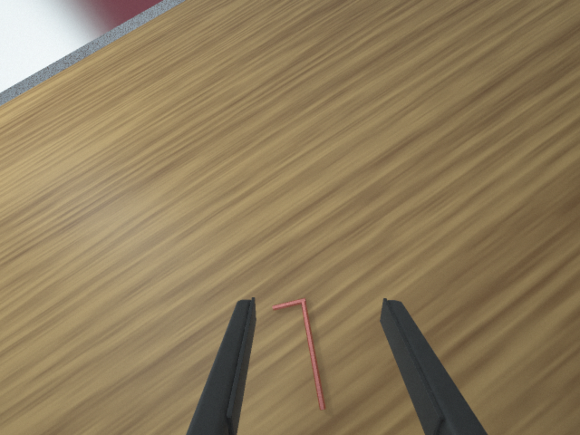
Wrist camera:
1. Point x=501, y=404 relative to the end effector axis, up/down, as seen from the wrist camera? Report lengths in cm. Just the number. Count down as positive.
6.0
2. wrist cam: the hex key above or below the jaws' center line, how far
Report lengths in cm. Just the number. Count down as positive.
6.1
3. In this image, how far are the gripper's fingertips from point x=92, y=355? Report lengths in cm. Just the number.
18.7
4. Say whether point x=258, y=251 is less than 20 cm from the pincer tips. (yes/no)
yes
